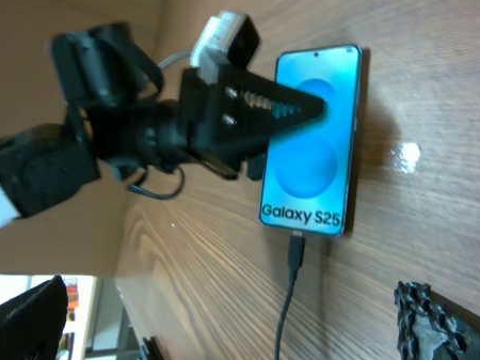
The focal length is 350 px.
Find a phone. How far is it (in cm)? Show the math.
Pixel: (306, 181)
Endpoints: (301, 230), (322, 48)
Apparent span = sqrt((322 - 301)^2 + (230 - 48)^2) = 183 px
Real span ≈ 14.4 cm
Depth = focal length * real span / apparent span = 350 * 14.4 / 183 = 27.5 cm
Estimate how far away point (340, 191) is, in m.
0.250
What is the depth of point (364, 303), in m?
0.230
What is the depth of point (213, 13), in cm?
55.5
